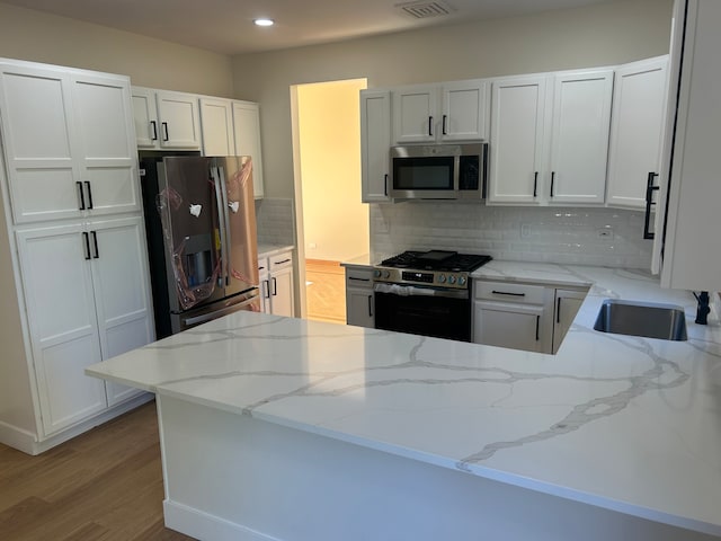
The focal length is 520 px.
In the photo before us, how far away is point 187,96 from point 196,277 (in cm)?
152

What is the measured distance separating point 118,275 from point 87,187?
0.62 meters

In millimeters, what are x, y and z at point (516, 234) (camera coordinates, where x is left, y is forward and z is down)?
(-1229, 4070, -280)

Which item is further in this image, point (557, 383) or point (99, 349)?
point (99, 349)

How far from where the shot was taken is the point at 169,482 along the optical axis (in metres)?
2.39

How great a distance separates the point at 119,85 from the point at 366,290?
2222 millimetres

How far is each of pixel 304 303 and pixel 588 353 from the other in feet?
11.6

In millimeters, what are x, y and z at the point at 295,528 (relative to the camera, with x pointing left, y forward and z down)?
(259, 2062, 1028)

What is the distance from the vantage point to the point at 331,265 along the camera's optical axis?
8141 mm

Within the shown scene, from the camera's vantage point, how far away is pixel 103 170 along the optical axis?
3.34 meters

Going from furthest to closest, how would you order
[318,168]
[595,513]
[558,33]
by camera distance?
[318,168]
[558,33]
[595,513]

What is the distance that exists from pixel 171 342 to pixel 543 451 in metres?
1.64

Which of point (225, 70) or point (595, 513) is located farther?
point (225, 70)

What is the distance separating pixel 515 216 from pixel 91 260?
120 inches

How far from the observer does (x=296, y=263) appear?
5148 mm

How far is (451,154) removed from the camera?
374 cm

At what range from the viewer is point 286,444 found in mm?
1999

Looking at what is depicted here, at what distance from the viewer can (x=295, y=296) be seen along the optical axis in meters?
5.19

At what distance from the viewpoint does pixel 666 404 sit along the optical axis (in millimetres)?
1616

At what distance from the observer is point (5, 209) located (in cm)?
286

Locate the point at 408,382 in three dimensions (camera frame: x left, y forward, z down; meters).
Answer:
(-0.17, 1.80, 0.39)

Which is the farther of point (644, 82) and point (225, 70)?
point (225, 70)

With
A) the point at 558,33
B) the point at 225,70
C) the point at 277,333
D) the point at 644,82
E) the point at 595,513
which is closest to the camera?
the point at 595,513
